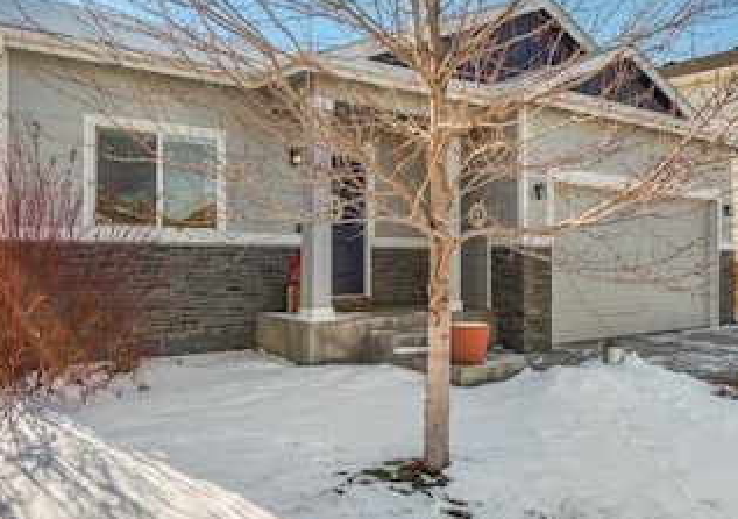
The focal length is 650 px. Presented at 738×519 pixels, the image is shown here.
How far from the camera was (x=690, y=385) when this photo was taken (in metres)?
6.38

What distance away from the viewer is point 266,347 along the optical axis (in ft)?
27.6

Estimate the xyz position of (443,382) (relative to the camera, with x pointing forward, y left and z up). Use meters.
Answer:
(4.17, -0.50, -0.80)

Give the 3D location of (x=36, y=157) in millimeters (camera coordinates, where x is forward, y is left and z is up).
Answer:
(7451, 3525, 1088)

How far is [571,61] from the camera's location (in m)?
3.72

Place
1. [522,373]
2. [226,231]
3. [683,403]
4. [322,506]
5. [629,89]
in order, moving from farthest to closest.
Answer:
[629,89], [226,231], [522,373], [683,403], [322,506]

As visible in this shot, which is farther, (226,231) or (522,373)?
(226,231)

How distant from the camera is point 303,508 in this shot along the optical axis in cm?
349

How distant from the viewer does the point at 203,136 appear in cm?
834

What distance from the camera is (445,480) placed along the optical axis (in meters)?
3.95

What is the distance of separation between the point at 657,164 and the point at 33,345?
208 inches

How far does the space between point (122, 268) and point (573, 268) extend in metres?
5.03

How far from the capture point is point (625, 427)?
5077mm

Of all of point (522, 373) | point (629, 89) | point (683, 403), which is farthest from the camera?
point (629, 89)

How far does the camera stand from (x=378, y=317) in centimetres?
778

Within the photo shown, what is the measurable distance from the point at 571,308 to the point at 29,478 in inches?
291

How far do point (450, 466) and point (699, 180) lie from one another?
2375 mm

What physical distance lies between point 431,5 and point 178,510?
301 centimetres

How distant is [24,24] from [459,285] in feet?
19.4

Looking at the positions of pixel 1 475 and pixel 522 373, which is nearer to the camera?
pixel 1 475

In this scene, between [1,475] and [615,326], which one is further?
[615,326]

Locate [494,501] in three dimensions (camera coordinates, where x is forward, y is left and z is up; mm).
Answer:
(3661, -733, -1390)

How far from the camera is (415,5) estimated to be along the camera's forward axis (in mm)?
3709
